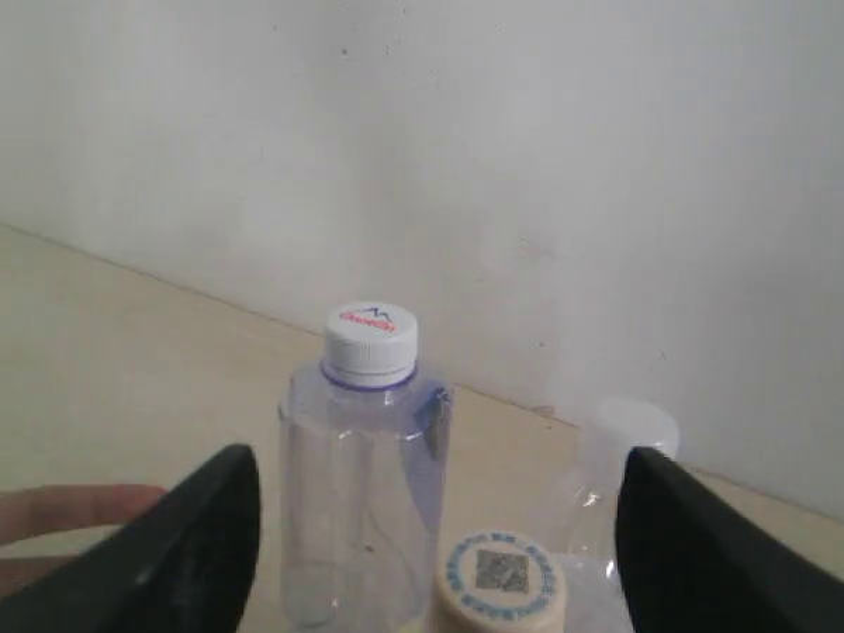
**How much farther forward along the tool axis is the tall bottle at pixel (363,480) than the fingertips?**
Roughly 10.3 cm ahead of the tips.

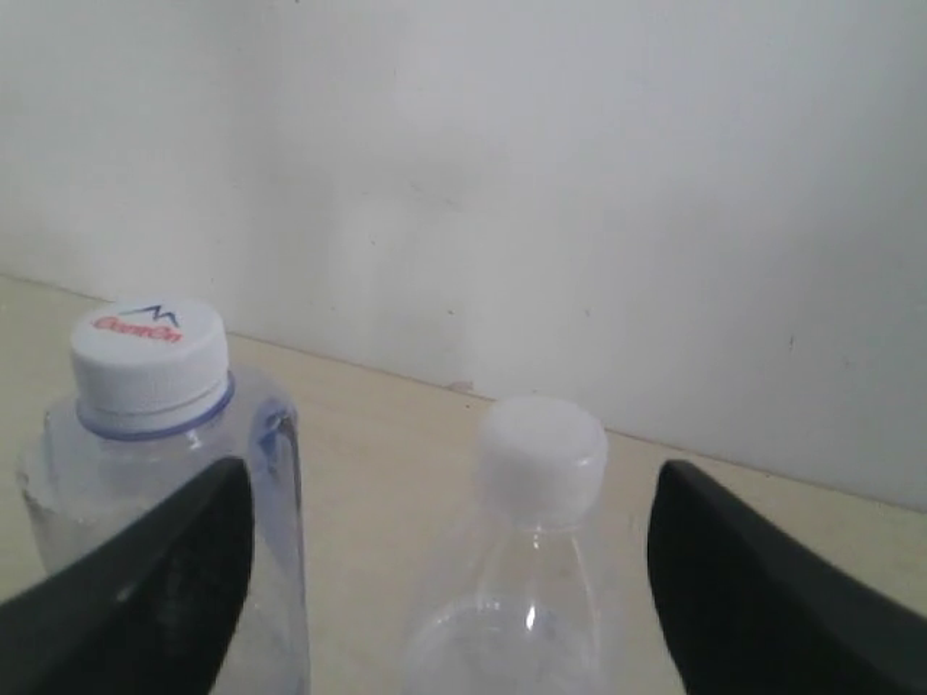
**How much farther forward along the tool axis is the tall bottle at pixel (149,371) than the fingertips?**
Roughly 3.5 cm ahead of the tips.

